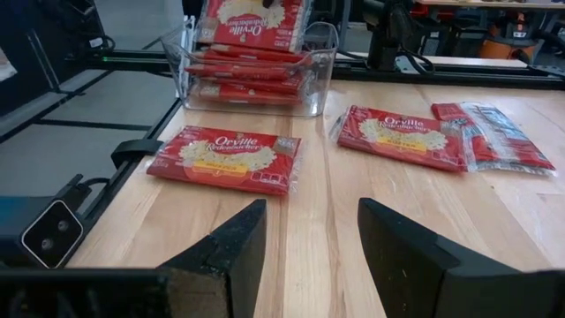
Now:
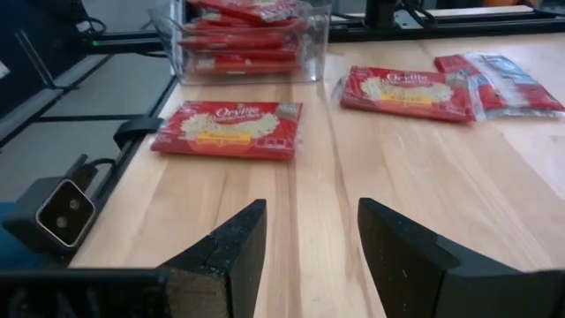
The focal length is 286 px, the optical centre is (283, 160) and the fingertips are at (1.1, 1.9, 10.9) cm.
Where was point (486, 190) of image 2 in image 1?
[474, 244]
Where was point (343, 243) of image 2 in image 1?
[329, 288]
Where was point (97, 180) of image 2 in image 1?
[89, 200]
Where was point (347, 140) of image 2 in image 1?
[341, 181]
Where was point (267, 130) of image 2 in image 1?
[263, 163]
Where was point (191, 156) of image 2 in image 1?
[186, 184]
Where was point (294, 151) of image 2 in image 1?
[288, 187]
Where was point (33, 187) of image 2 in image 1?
[22, 204]
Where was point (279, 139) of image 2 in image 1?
[274, 174]
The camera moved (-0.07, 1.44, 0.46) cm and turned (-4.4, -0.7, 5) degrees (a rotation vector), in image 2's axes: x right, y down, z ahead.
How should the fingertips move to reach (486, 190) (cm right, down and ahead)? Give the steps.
Match in image 1: (474, 244)
Lens distortion: small, but the shift is too small to rely on once the turn is undone
Depth by eye ≈ 25.7 cm
Right of the camera ≈ 18.5 cm
Down from the camera ≈ 2.8 cm
Offset = (right, down, depth) − fingertips = (18.5, 2.8, 25.7) − (1.1, 1.9, 10.9) = (17.4, 0.9, 14.8) cm
Between the fingers? no
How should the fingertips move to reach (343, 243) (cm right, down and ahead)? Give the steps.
Match in image 1: (329, 288)
Lens distortion: small, but the shift is too small to rely on once the turn is undone
Depth by eye ≈ 22.5 cm
Right of the camera = (x − centre x) × depth ÷ focal length = (343 − 283) × 22.5 ÷ 286 = 4.7 cm
Down from the camera = (y − centre y) × depth ÷ focal length = (243 − 160) × 22.5 ÷ 286 = 6.5 cm
Offset = (right, down, depth) − fingertips = (4.7, 6.5, 22.5) − (1.1, 1.9, 10.9) = (3.6, 4.6, 11.6) cm
Between the fingers? no
